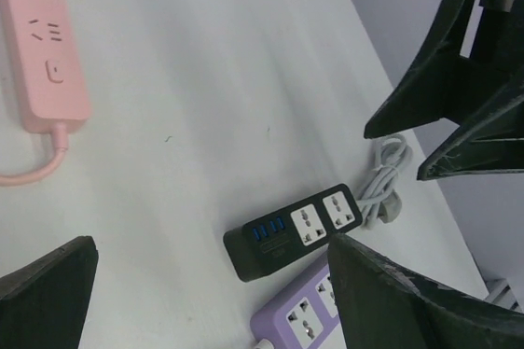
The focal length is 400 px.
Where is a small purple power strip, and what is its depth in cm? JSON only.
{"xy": [296, 319], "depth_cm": 34.0}
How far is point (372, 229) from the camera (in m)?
0.506
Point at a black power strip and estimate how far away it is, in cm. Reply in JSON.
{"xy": [283, 235], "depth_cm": 36.3}
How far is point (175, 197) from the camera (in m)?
0.350
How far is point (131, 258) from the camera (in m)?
0.306
